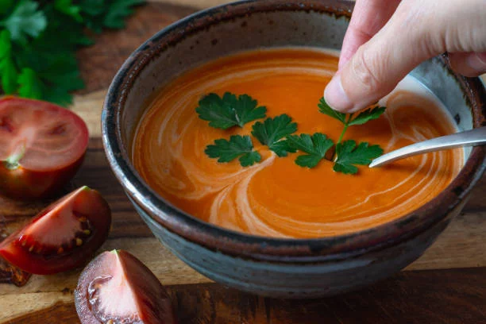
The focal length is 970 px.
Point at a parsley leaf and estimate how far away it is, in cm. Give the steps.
Location: (229, 110)
Endpoints: (196, 109), (266, 111)
Apparent span = sqrt((266 - 196)**2 + (111 - 109)**2) = 70 px
Actual span ~ 2.8 cm
Depth = focal length * actual span / apparent span = 970 * 2.8 / 70 = 38.8 cm
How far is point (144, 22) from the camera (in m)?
0.50
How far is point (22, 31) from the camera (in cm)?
47.0
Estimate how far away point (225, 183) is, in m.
0.36
